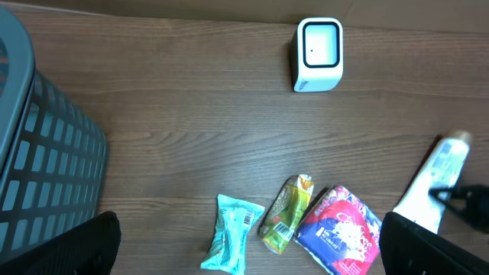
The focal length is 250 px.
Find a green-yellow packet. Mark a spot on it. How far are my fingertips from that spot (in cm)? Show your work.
Where the fingertips would meet: pixel (244, 226), depth ~ 9.5 cm
Green-yellow packet: pixel (289, 206), depth ~ 42.3 cm
Forward = object depth - fingertip depth = 42.3 - 9.5 = 32.8 cm
Right of the fingertips ~ 7.3 cm
Down from the fingertips ~ 8.3 cm
Total distance = sqrt(forward**2 + right**2 + down**2) = sqrt(32.8**2 + 7.3**2 + 8.3**2) = 34.6 cm
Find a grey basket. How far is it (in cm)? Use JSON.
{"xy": [53, 142], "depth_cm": 27.3}
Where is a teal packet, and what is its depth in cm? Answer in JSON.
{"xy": [240, 213], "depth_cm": 43.1}
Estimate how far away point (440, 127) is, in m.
0.537
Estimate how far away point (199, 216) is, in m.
0.453
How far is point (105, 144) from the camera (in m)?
0.437
